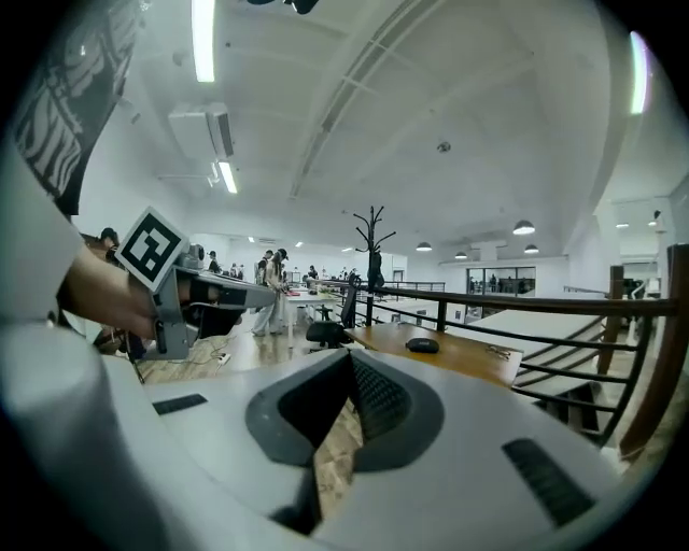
- Give me the range from the camera to the point at (399, 150). Roughly is fine.
- around 2.6 meters
- Is it the case that the point at (284, 327) is closer to the camera than the point at (275, 127)?
- nope
- What depth would a depth sensor at the camera report for the point at (426, 186)? Roughly is fine.
- around 3.6 meters
- distance from camera to the point at (345, 198)? Roughly is fine.
- around 4.7 meters
